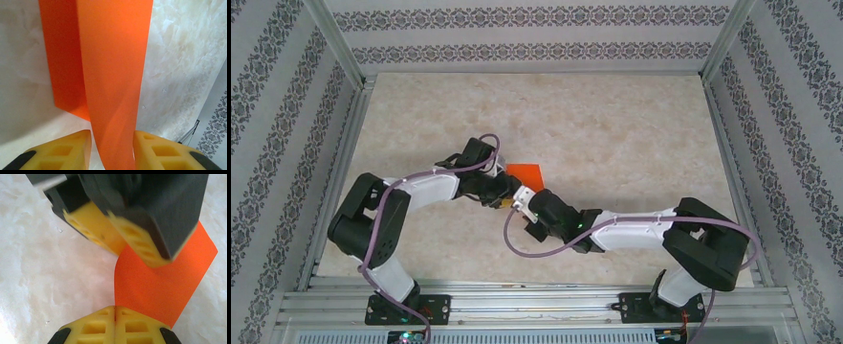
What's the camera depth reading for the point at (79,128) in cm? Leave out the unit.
12.3
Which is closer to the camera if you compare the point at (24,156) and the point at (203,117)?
point at (24,156)
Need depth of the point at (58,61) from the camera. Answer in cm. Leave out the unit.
8.0
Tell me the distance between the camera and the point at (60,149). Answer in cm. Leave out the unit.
7.3
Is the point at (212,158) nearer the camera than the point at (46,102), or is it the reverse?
point at (46,102)
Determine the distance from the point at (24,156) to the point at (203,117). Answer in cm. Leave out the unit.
73.3
